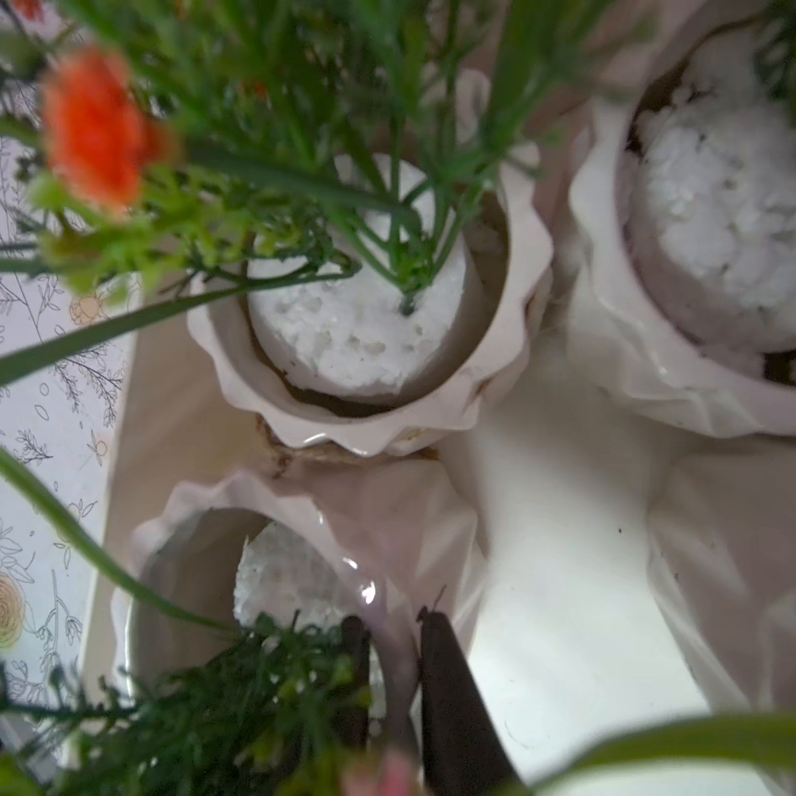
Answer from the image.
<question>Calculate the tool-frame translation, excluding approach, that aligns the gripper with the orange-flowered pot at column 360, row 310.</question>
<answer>The sideways and vertical offset from the gripper's axis to the orange-flowered pot at column 360, row 310 is 0.8 centimetres left and 5.6 centimetres up.</answer>
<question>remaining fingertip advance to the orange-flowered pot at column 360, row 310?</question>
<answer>Depth-wise, along the approach, the orange-flowered pot at column 360, row 310 lies in front of the fingers by 4.2 centimetres.</answer>
